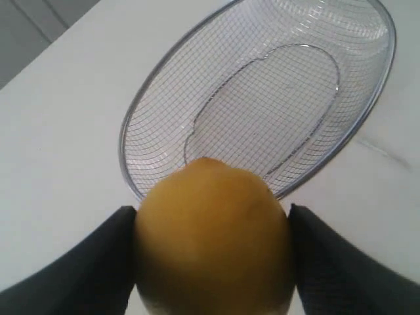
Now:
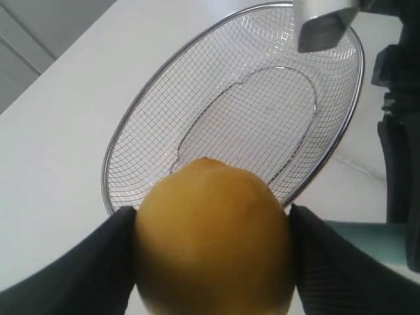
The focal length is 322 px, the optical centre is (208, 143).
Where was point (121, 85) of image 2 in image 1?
[138, 55]
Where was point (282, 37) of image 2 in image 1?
[309, 13]
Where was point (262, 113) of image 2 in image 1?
[282, 91]
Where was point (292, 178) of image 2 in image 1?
[310, 155]
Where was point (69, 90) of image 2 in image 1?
[84, 57]
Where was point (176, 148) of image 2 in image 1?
[193, 121]
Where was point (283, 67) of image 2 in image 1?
[307, 45]
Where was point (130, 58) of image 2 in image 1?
[148, 27]
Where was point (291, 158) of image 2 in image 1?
[309, 136]
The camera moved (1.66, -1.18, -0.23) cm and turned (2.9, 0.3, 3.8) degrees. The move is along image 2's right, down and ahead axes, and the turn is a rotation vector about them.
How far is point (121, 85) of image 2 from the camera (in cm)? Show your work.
In image 1: (138, 55)
Lens distortion: small
With the camera's turn undone = (138, 55) rotated by (-2.9, -0.3, -3.8) degrees = (132, 77)
Shift in x = 132 - 121 = 11 px
Pixels from centre = 132 - 208 = -76 px
Depth = (focal length · move right - pixels from centre · move ahead) / shift = (322 · 1.66 - (-76) · (-0.23)) / 11 = (534.52 - 17.48) / 11 = 517.04 / 11 = 47.0 cm
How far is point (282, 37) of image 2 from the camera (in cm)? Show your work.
In image 1: (309, 13)
Lens distortion: small
With the camera's turn undone = (309, 13) rotated by (-2.9, -0.3, -3.8) degrees = (297, 26)
Shift in x = 297 - 282 = 15 px
Pixels from centre = 297 - 208 = 89 px
Depth = (focal length · move right - pixels from centre · move ahead) / shift = (322 · 1.66 - 89 · (-0.23)) / 15 = (534.52 - (-20.47)) / 15 = 554.99 / 15 = 37.0 cm
